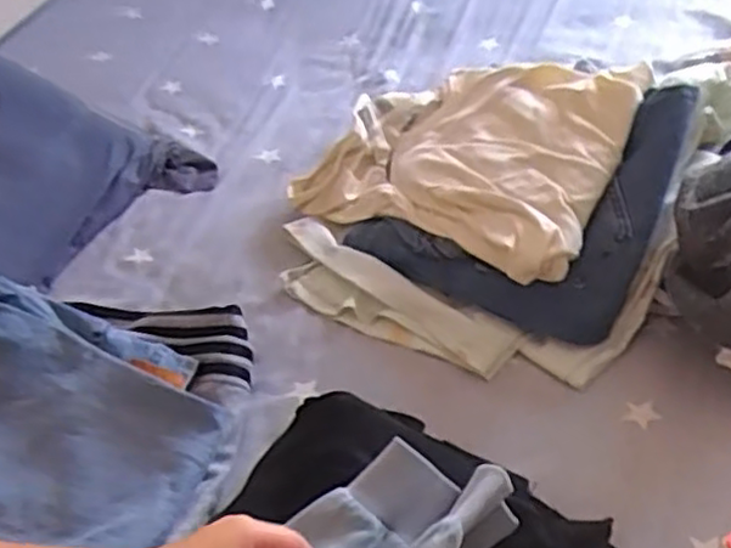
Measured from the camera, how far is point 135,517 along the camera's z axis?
61.9 centimetres

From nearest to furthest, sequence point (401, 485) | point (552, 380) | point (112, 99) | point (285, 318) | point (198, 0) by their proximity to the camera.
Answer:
point (401, 485) < point (552, 380) < point (285, 318) < point (112, 99) < point (198, 0)

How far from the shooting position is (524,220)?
0.714 m

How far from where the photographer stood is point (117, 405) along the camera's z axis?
67.5cm

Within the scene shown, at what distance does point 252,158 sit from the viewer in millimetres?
994

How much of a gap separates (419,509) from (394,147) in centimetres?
46.2

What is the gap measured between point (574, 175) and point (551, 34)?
1.451 ft

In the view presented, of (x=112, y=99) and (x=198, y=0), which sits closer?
(x=112, y=99)

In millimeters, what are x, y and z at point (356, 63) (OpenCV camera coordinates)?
(-6, -269, 1125)

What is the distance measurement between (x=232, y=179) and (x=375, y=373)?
0.346 meters

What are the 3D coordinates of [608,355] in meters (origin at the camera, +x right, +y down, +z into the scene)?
(0.222, 0.075, 0.711)

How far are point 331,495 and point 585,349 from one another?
280 mm

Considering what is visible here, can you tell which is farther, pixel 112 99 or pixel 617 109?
pixel 112 99

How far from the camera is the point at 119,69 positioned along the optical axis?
3.771 feet

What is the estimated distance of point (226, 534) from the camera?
486mm

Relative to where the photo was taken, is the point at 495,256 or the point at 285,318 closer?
the point at 495,256

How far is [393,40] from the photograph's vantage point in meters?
1.150

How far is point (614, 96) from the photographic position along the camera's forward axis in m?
0.752

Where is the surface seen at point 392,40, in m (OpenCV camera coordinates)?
(0.042, -0.307, 1.151)

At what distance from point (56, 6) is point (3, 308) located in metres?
0.703

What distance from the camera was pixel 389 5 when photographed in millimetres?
1196

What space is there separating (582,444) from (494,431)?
7.5 centimetres

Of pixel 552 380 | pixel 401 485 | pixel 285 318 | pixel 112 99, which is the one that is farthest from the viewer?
pixel 112 99
